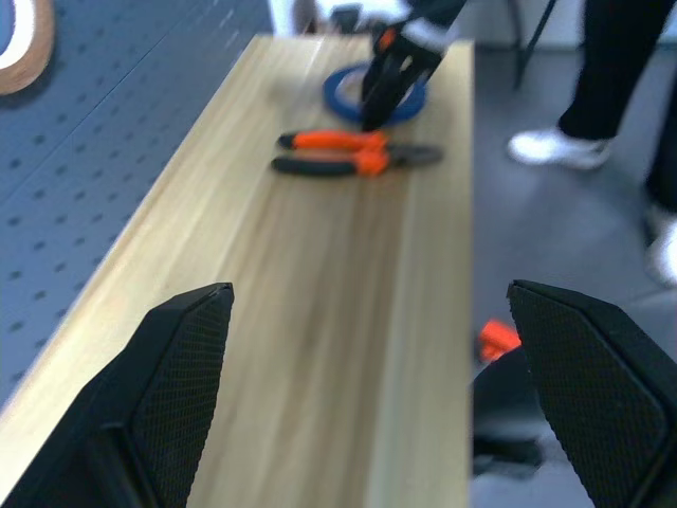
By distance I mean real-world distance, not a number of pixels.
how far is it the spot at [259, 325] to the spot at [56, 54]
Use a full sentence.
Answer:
Measured in 3D, the distance from the spot at [259, 325] to the spot at [56, 54] is 22.7 cm.
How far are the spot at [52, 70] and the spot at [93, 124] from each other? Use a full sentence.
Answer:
The 3D distance between the spot at [52, 70] and the spot at [93, 124] comes to 4.7 cm.
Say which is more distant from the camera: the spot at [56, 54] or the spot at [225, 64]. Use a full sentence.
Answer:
Given the spot at [56, 54] and the spot at [225, 64], the farther one from the lens is the spot at [225, 64].
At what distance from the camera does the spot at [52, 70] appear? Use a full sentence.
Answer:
The depth of the spot at [52, 70] is 27.2 cm.
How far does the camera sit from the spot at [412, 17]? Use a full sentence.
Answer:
The spot at [412, 17] has a depth from the camera of 32.8 cm.
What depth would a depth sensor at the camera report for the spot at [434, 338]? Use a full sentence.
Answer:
From the lens, the spot at [434, 338] is about 28.4 cm away.
